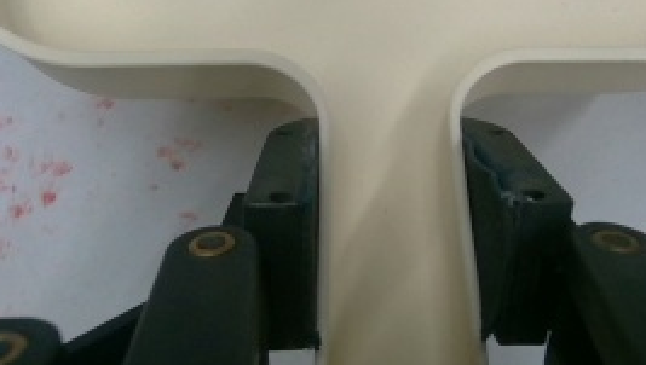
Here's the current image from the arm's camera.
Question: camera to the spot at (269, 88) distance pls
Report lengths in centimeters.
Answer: 10.6 cm

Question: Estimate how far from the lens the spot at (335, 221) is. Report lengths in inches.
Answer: 4.3 in

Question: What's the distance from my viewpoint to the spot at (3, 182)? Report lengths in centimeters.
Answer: 16.1 cm

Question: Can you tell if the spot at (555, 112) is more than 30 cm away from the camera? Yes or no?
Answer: no

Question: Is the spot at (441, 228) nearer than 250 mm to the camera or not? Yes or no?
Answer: yes

